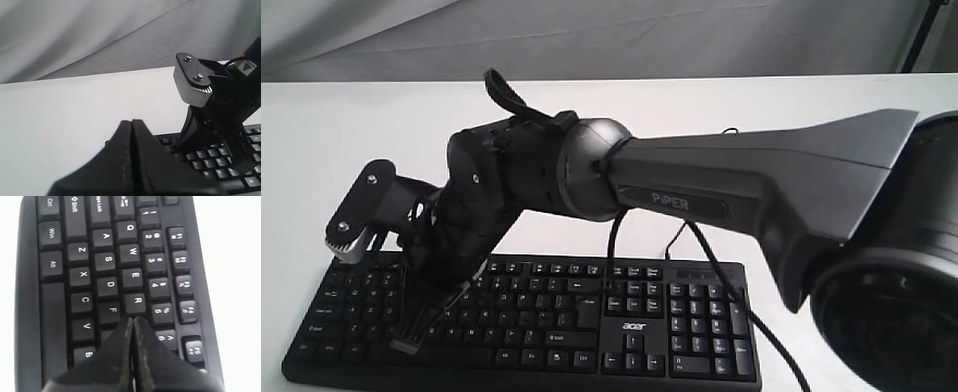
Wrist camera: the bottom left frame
[INFO] distance from point x=231, y=372 to the keyboard seen at x=108, y=283 (cm): 12
[INFO] the keyboard seen at x=108, y=283 camera distance (cm): 15
[INFO] depth at point x=231, y=372 (cm): 16
[INFO] point x=76, y=302 distance to camera (cm): 14
[INFO] closer one (point x=57, y=250, point x=114, y=337): point x=114, y=337
[INFO] measured distance point x=114, y=337 to point x=95, y=337 (cm): 6
